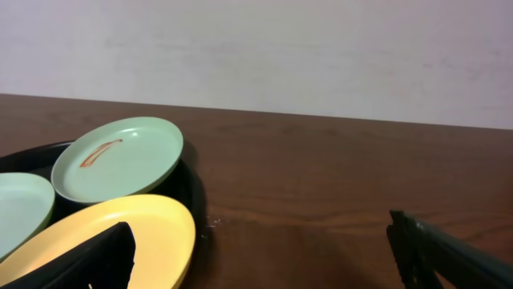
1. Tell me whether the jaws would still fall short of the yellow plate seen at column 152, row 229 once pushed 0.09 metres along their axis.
yes
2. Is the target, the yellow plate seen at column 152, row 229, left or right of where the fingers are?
left
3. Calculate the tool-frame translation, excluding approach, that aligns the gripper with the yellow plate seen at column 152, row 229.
left: 0.115 metres, down: 0.137 metres
